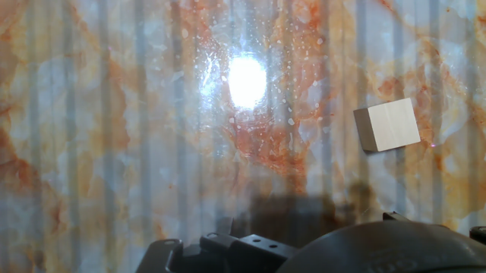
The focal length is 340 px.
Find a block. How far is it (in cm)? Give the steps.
Position in the image: (385, 120)
Edge pixels: (358, 133), (415, 119)
Apparent size = √((415 − 358)² + (133 − 119)²) = 59 px
Physical size ≈ 6.4 cm
Distance = focal length × physical size / apparent size = 340 × 6.4 / 59 = 36.9 cm
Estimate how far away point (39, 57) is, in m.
0.426
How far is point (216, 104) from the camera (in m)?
0.427
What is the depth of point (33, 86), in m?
0.427
